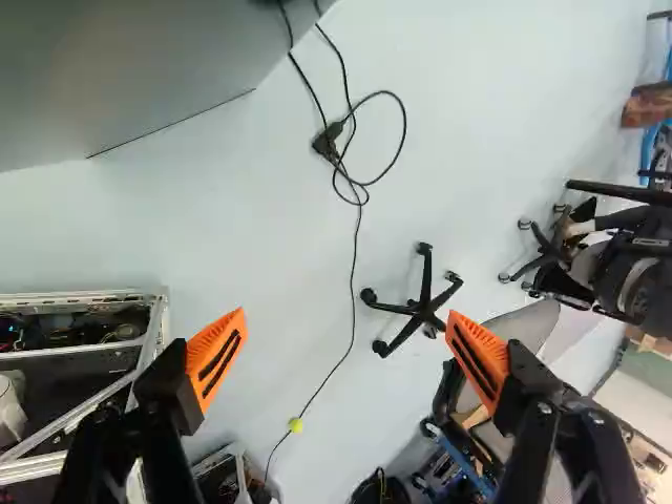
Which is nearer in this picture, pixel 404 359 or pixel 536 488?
pixel 536 488

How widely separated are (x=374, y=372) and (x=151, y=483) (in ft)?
5.102

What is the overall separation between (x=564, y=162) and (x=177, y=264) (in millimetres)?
2211

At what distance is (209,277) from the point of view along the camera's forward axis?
85.1 cm

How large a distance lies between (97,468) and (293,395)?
52.43 inches

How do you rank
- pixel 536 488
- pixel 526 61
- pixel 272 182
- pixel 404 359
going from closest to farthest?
pixel 536 488 < pixel 272 182 < pixel 526 61 < pixel 404 359

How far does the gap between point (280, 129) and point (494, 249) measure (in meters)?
1.446

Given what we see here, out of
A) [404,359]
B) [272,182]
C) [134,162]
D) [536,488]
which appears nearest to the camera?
[536,488]

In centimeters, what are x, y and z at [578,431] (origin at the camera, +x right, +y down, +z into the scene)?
(9.5, 6.9, 9.9)

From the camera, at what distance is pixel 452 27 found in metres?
0.907

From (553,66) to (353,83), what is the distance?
1.169 meters

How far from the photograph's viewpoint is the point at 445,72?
3.170 ft

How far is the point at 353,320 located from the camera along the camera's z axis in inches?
49.62

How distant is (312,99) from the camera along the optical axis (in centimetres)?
79.0

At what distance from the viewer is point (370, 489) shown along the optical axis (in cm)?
197.9

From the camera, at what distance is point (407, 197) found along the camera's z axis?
1.120 meters

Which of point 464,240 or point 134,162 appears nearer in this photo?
point 134,162

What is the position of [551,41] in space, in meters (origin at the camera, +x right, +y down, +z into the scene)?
(0.991, -1.062, 1.157)

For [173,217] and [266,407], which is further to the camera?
[266,407]

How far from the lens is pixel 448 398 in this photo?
0.867 meters

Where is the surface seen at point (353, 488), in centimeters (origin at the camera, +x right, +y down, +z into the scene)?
(6.1, 178.9, 196.0)

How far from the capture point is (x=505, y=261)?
1.725 metres

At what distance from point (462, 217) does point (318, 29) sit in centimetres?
103.4
